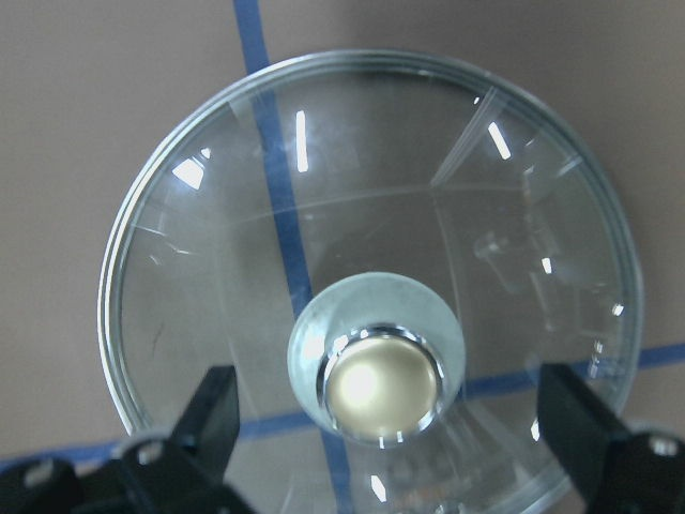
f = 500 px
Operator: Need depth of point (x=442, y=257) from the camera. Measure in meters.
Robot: 0.228 m.
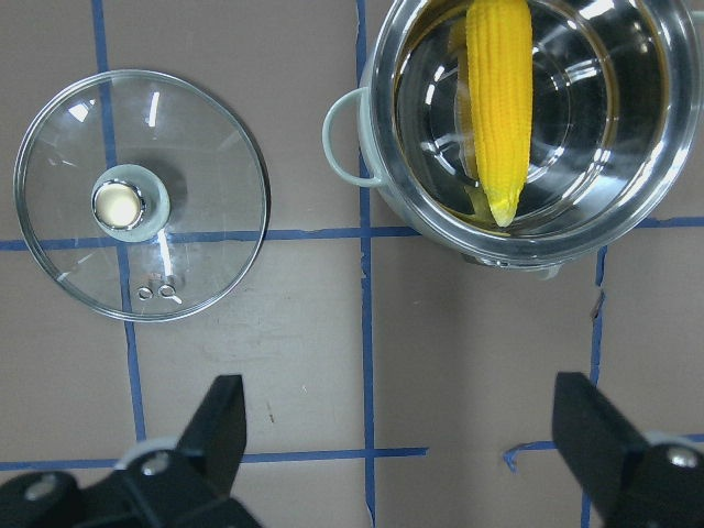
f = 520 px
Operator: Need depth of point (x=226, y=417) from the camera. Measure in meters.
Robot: 0.124 m.
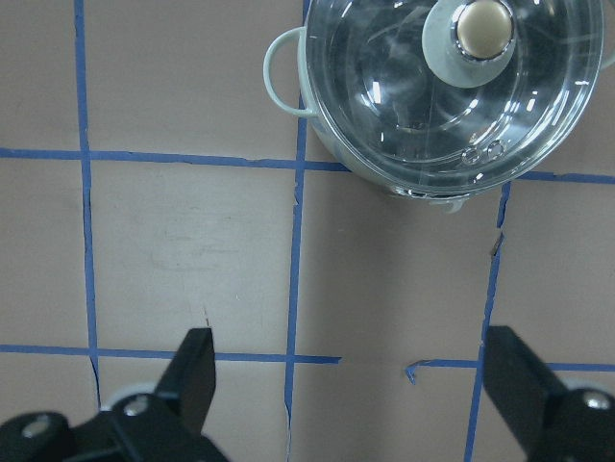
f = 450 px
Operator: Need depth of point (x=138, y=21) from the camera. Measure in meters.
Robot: 0.472 m.
